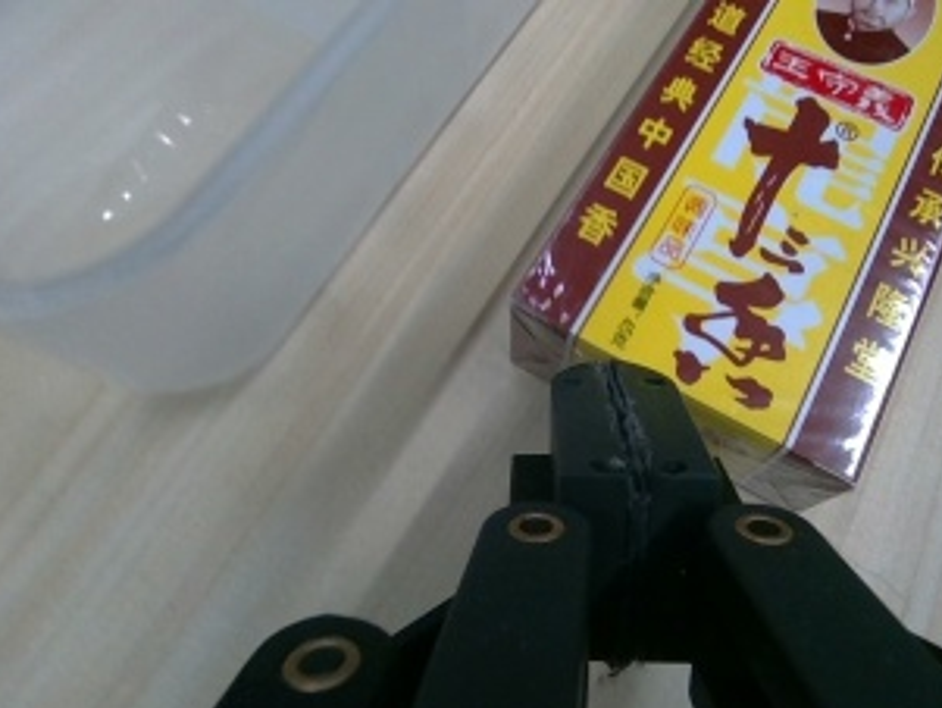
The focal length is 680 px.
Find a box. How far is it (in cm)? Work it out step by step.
Location: (743, 239)
Edge pixels: (610, 138), (937, 265)
Size in pixels = sqrt((937 - 610)^2 + (265 - 138)^2) = 351 px
Real size ≈ 5.8 cm
Distance from the camera = focal length * real size / size in pixels = 680 * 5.8 / 351 = 11.2 cm
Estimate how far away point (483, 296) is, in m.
0.133
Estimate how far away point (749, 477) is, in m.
0.100
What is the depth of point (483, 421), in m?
0.124
